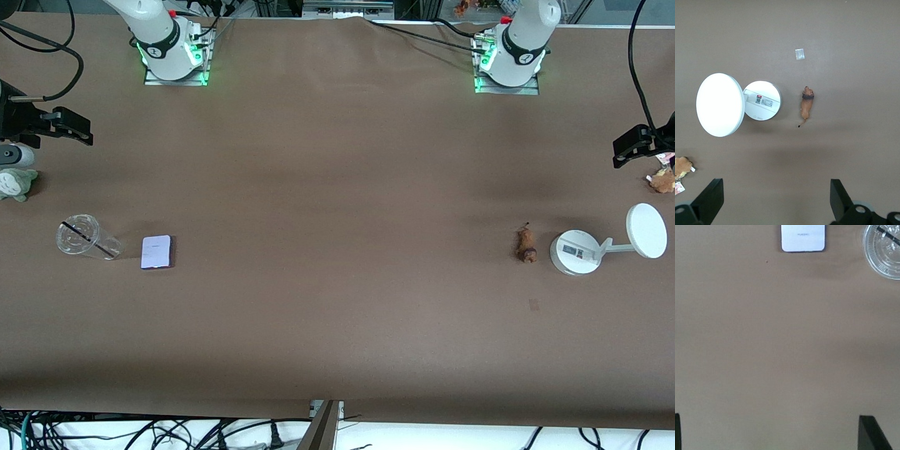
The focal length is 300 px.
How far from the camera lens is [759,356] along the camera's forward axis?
60.9cm

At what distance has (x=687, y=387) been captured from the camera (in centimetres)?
64.4

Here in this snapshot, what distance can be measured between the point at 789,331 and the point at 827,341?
0.07 m

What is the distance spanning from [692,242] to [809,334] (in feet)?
0.90

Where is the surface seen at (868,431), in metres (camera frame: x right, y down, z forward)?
(0.035, 0.040, 0.132)

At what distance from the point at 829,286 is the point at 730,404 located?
0.32 m

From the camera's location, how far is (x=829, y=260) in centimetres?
53.2

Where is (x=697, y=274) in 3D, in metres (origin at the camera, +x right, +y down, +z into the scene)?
(-0.166, -0.116, 0.551)

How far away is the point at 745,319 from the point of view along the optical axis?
1.903ft

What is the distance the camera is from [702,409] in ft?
2.18

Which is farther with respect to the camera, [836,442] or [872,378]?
[836,442]

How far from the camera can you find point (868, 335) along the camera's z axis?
58.2 centimetres

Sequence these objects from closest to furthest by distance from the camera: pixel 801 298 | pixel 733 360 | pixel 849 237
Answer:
pixel 849 237 < pixel 801 298 < pixel 733 360

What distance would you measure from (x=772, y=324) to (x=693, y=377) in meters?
0.20

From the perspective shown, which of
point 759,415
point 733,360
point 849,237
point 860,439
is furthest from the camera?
point 759,415

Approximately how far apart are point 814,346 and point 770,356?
8.9 centimetres

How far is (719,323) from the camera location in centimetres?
58.7

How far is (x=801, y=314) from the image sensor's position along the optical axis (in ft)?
1.88

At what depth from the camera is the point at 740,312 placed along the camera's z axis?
0.58m

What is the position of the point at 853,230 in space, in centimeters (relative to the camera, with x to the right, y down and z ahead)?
(11.5, -18.6, 51.1)

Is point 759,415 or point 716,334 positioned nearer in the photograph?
point 716,334

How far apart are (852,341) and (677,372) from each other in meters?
0.36

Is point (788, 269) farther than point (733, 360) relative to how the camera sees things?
No
